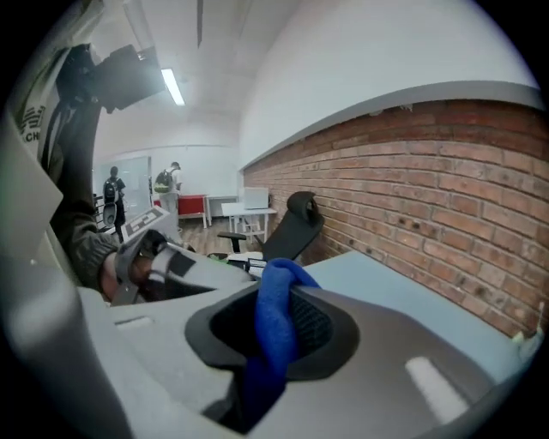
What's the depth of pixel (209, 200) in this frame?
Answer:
Approximately 3306 millimetres.
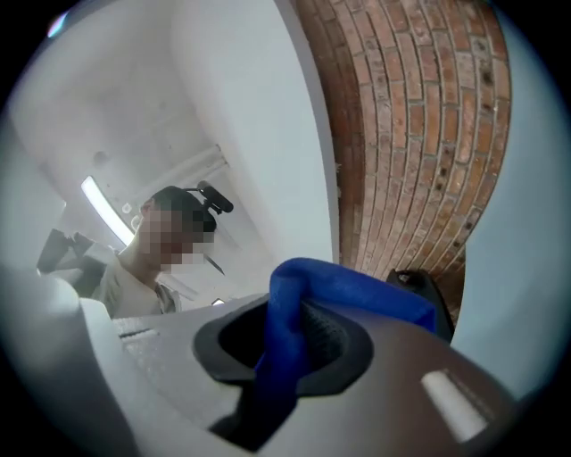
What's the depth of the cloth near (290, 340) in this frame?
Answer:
Approximately 79 millimetres.
